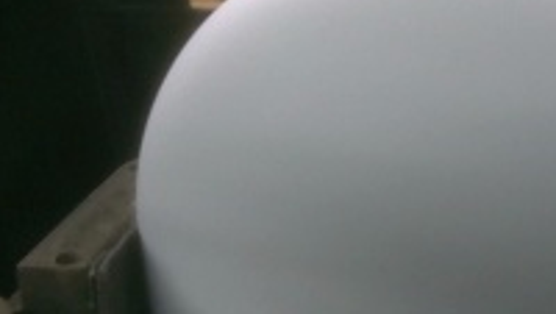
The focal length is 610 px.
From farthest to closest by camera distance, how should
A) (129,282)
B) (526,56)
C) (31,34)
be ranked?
(31,34)
(129,282)
(526,56)

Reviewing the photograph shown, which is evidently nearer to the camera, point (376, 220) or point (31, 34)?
point (376, 220)

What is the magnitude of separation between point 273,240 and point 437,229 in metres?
0.018

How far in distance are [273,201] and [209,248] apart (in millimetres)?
11

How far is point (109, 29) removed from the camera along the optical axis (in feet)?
4.561

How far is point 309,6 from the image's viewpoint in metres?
0.066

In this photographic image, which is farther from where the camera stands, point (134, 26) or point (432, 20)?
point (134, 26)

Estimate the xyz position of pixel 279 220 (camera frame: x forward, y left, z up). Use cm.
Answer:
(6.6, 0.0, -0.7)

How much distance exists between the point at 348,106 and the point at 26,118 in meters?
1.391

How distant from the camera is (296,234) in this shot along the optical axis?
65 mm

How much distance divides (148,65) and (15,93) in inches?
10.72

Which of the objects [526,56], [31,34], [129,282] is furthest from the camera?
[31,34]

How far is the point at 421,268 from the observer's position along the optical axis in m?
0.061

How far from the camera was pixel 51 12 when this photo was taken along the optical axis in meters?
1.341

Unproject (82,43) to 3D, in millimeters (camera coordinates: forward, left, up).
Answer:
(1375, 421, 250)

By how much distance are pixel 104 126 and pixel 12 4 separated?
32.7 centimetres

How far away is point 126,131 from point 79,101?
0.415ft

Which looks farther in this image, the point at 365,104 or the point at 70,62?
the point at 70,62

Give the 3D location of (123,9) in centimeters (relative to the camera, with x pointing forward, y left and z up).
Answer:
(135.2, 32.9, 32.0)

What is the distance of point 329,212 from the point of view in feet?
0.208

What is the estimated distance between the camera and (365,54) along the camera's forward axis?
6.2 centimetres

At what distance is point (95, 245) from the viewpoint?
77 millimetres

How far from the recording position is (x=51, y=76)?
1370 millimetres
